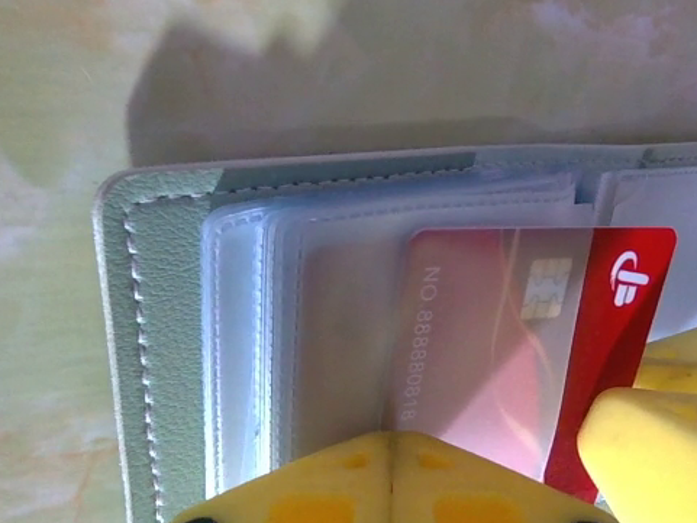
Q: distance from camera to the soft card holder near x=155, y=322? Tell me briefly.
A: 0.074 m, roughly.
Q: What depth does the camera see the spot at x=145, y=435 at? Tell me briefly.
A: Close to 0.080 m.
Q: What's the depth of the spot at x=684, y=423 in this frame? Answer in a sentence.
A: The camera is 0.089 m from the spot at x=684, y=423.
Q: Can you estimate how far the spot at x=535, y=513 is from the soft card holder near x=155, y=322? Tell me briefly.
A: Estimated: 0.051 m.
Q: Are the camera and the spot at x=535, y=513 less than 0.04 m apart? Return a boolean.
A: False
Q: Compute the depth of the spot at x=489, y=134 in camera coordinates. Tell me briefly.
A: Somewhere near 0.097 m.
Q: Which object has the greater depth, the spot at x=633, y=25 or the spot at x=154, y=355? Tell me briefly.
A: The spot at x=633, y=25, I'd say.
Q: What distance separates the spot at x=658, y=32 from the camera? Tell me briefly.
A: Roughly 0.109 m from the viewpoint.
